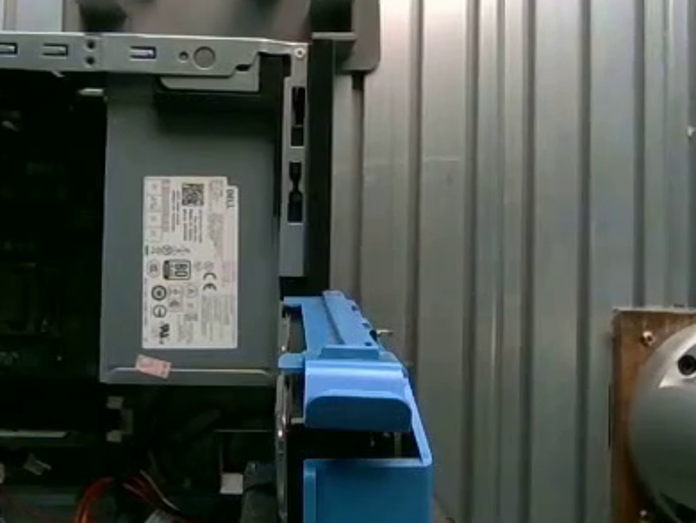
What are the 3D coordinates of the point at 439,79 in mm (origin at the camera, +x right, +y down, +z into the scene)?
(63, -126, 486)

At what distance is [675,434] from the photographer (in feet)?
1.484

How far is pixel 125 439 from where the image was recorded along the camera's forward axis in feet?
1.439

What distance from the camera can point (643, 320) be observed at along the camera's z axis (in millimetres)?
495

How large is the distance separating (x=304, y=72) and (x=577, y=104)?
262 millimetres

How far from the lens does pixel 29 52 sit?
11.38 inches

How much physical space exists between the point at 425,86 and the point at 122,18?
0.208 meters

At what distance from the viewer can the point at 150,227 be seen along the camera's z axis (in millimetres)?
311

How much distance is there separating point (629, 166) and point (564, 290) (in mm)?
98

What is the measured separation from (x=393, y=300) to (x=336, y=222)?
0.066 m

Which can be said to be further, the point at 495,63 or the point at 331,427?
the point at 495,63

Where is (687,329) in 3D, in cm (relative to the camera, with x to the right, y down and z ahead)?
(22.8, 4.5, 49.3)

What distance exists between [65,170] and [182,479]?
0.686 feet

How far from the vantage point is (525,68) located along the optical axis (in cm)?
49.3

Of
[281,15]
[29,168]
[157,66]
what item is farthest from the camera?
[281,15]

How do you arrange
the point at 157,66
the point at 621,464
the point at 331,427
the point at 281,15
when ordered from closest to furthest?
1. the point at 331,427
2. the point at 157,66
3. the point at 281,15
4. the point at 621,464

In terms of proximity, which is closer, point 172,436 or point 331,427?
point 331,427

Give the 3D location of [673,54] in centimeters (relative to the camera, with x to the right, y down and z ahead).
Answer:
(23.0, -14.7, 50.5)

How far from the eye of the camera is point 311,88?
306 millimetres

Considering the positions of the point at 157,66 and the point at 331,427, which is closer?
the point at 331,427

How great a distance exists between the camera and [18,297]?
0.436 meters

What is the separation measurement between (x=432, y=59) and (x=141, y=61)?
0.809ft

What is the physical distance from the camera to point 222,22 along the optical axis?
0.461 metres
